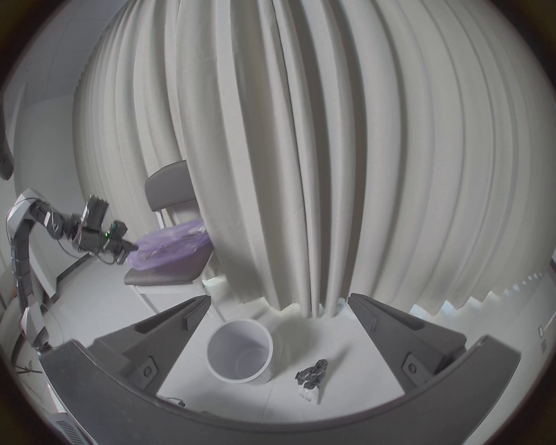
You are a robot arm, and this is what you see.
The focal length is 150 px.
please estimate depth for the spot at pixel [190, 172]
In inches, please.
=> 18.8 inches
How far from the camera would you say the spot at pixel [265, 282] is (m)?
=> 0.670 meters
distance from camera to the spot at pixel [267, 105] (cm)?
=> 39.0 centimeters
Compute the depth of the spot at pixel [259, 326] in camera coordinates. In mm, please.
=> 448 millimeters
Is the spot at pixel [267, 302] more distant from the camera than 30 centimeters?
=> Yes
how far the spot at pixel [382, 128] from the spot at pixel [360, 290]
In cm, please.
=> 59.0 centimeters
